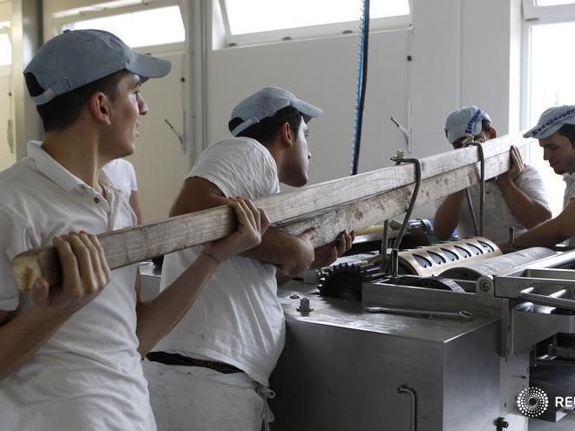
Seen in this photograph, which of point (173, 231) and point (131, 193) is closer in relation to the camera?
point (173, 231)

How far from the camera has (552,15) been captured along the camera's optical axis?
3.82m

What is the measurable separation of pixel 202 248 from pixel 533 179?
1.78m

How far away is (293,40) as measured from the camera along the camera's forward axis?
473 cm

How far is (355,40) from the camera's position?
4416mm

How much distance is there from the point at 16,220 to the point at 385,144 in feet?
11.8

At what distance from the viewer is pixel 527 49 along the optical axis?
3953mm

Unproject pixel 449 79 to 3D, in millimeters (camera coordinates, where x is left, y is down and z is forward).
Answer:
(-953, -797, 4002)

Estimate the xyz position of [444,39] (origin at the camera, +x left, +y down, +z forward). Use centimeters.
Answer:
(-92, -103, 400)

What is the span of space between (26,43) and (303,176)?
5.44m

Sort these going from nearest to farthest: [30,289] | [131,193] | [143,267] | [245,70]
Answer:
[30,289]
[143,267]
[131,193]
[245,70]

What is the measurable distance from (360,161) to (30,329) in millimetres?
3648

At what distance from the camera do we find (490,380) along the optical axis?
4.51 feet

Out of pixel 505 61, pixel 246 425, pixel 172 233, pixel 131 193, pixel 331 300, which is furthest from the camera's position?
pixel 505 61

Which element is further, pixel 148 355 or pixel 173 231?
pixel 148 355

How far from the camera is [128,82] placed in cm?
102

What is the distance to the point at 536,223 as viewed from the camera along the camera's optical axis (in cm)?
258

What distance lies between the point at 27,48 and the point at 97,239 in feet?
19.7

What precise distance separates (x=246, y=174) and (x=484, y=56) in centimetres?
295

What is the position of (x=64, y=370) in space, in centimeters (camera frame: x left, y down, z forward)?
(30, 21, 92)

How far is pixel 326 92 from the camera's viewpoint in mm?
4536

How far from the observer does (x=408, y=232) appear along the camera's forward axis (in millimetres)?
2566

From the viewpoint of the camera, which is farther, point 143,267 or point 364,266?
point 143,267
